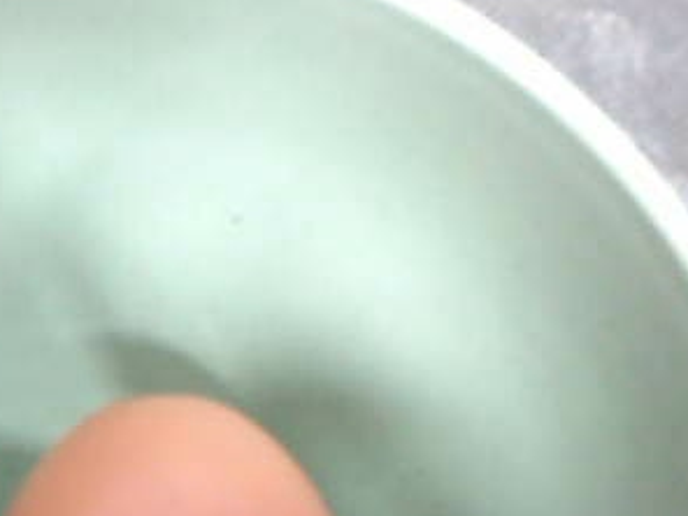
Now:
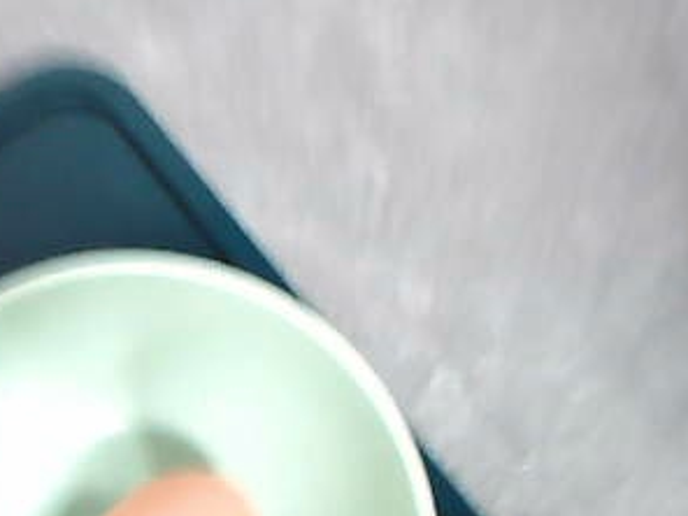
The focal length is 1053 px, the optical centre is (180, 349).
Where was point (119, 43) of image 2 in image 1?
out of view
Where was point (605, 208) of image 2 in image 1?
out of view
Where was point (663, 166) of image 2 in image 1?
out of view
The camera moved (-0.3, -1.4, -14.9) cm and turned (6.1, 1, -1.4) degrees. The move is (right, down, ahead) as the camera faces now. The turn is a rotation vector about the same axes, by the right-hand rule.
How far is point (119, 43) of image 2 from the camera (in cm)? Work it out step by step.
In image 1: out of view, so can't triangulate
Depth by eye ≈ 34.6 cm
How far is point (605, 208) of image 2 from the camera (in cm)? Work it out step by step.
In image 1: out of view, so can't triangulate
Depth by eye ≈ 35.1 cm
